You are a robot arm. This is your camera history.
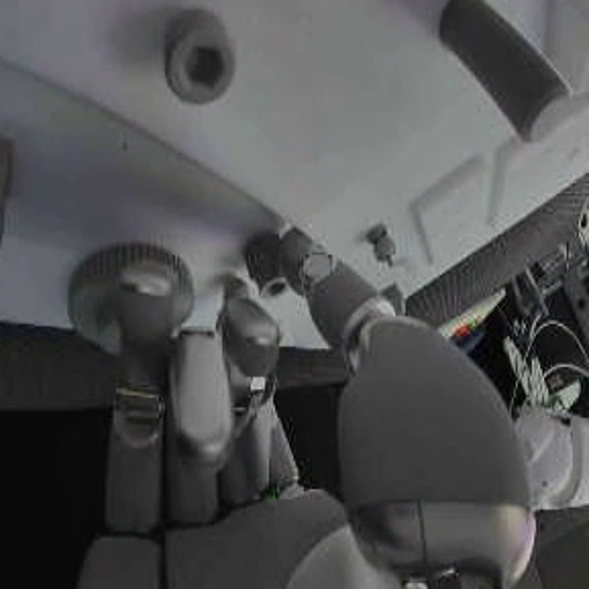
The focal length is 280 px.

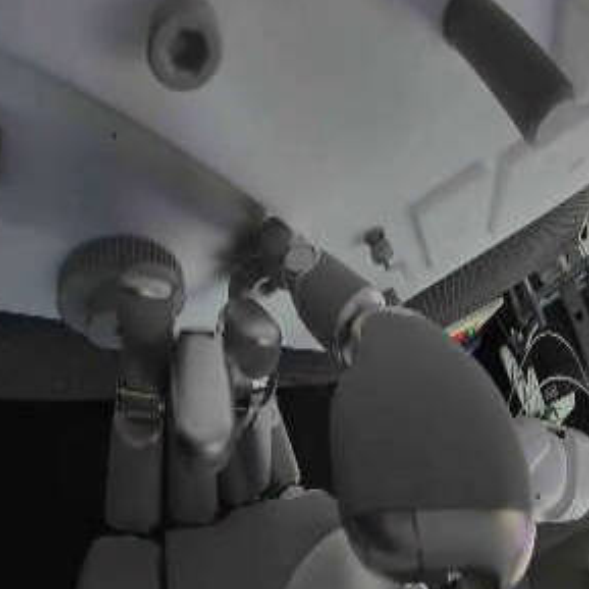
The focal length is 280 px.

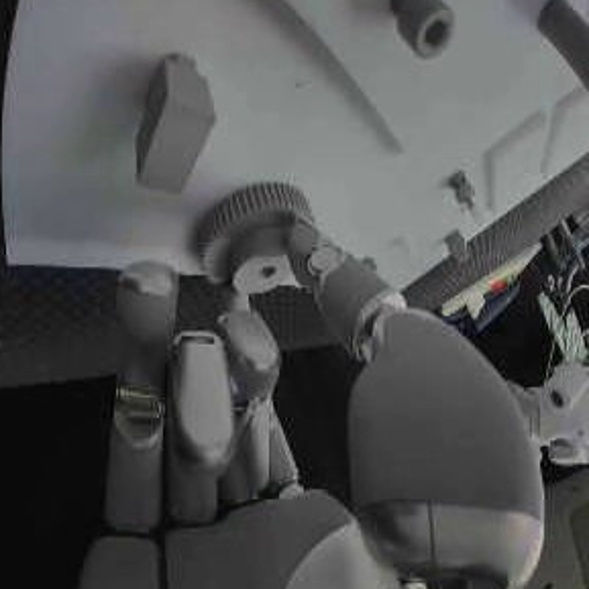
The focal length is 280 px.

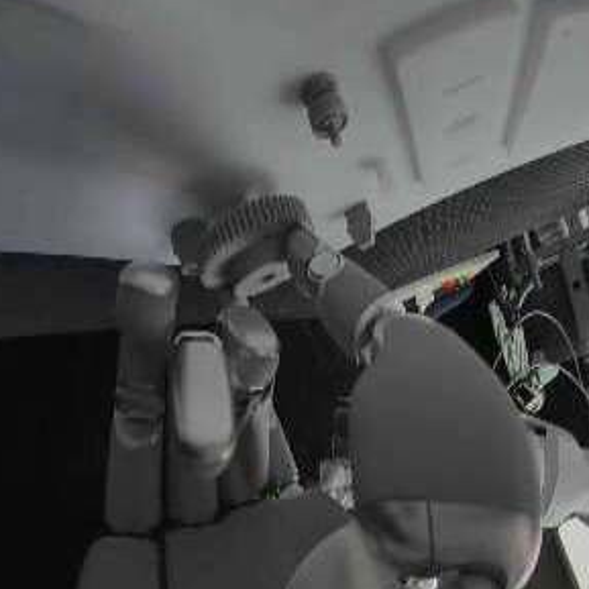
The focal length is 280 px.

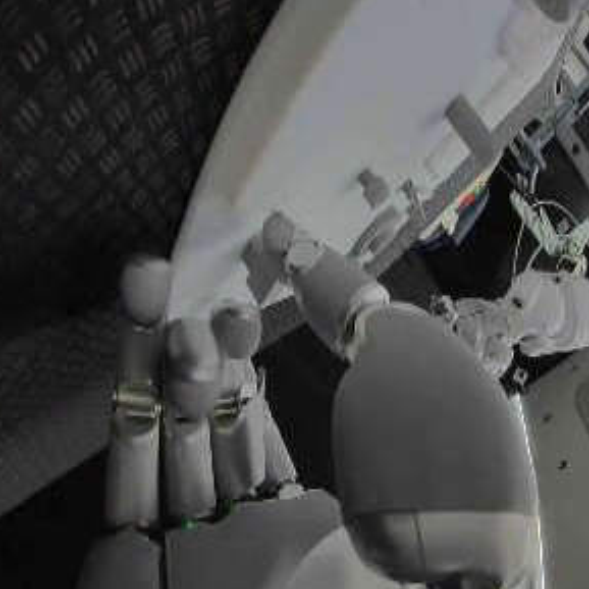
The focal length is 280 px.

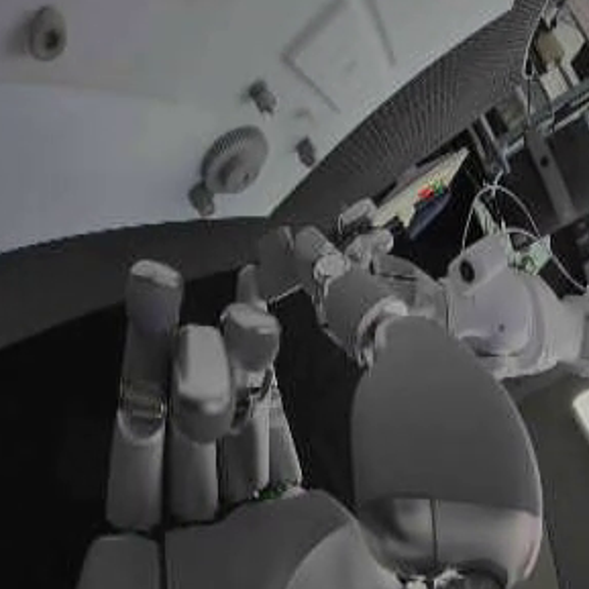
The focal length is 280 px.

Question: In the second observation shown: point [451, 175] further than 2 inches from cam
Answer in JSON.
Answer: {"answer": true}

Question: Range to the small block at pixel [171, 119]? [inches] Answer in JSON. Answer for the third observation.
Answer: {"answer_in": 2.0}

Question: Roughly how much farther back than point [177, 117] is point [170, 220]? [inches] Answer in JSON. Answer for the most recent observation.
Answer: {"answer_in": 3.8}

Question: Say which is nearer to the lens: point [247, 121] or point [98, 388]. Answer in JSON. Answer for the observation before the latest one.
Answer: {"answer": "point [247, 121]"}

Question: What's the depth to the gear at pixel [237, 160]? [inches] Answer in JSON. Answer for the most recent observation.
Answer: {"answer_in": 8.4}

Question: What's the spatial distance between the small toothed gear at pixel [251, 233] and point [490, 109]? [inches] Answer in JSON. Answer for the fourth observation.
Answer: {"answer_in": 5.2}

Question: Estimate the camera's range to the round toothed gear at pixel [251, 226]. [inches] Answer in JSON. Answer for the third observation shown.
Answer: {"answer_in": 4.6}

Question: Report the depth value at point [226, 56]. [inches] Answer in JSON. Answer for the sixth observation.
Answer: {"answer_in": 5.4}

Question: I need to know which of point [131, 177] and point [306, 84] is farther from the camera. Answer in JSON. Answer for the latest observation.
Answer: {"answer": "point [306, 84]"}

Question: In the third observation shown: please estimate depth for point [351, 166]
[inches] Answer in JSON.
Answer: {"answer_in": 5.0}

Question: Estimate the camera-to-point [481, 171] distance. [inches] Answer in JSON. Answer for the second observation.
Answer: {"answer_in": 5.3}

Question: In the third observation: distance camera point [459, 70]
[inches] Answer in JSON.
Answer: {"answer_in": 3.3}

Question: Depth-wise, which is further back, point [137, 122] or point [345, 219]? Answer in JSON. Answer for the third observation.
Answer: {"answer": "point [345, 219]"}

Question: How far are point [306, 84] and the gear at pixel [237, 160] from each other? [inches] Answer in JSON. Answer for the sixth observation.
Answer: {"answer_in": 2.9}

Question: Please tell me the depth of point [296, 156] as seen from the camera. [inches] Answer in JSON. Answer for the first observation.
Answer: {"answer_in": 3.5}

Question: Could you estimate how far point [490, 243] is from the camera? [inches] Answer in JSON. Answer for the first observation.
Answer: {"answer_in": 11.0}

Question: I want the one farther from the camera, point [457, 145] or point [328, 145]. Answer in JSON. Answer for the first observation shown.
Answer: {"answer": "point [457, 145]"}

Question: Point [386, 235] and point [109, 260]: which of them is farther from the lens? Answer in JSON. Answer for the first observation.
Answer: {"answer": "point [386, 235]"}

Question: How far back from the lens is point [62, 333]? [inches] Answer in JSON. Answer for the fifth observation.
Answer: {"answer_in": 3.6}

